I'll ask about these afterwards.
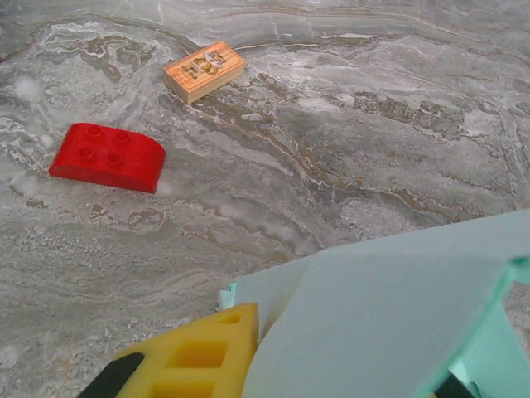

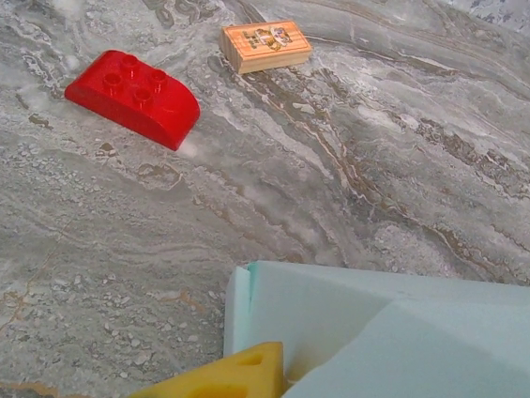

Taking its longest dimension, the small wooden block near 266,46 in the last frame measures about 6.4 centimeters.
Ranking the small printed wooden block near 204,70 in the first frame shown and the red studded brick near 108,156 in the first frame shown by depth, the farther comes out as the small printed wooden block.
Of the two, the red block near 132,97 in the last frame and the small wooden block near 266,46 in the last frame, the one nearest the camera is the red block.
